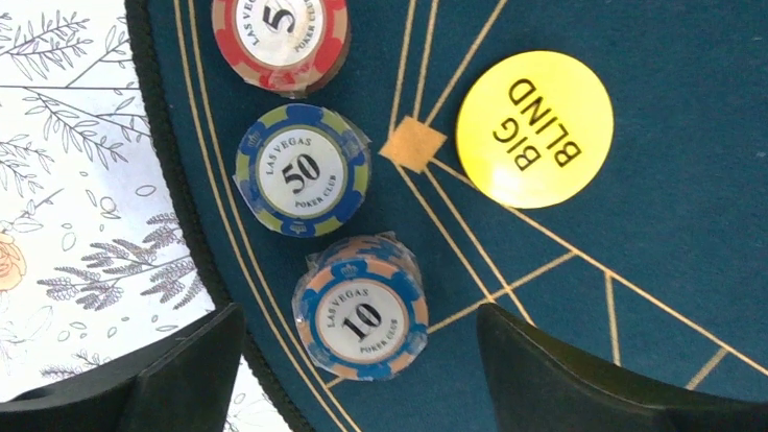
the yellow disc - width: 0.051 m
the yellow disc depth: 0.146 m
